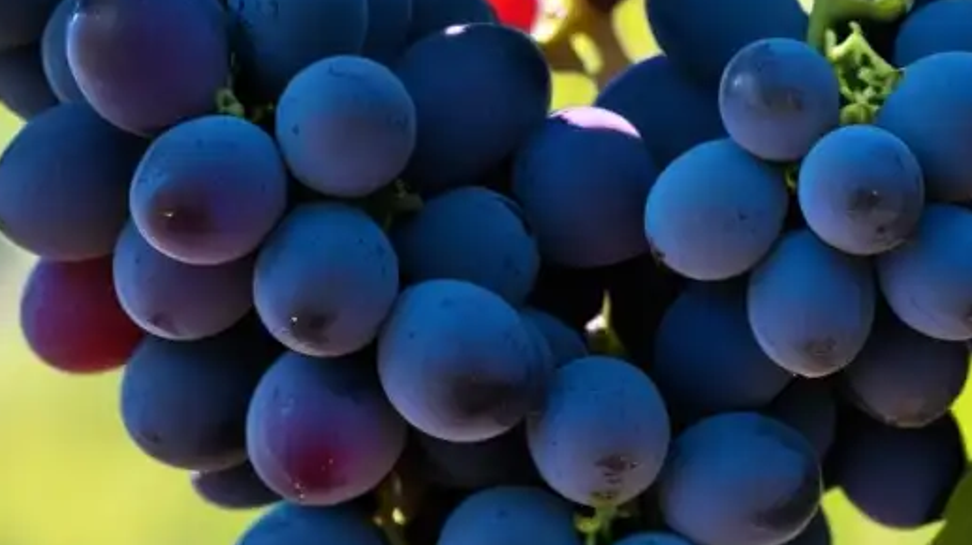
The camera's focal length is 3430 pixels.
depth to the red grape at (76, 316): 35.3 cm.
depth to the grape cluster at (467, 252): 33.1 cm.
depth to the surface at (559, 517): 33.4 cm.
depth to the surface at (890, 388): 33.6 cm.
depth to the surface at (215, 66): 32.9 cm.
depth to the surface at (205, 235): 32.2 cm.
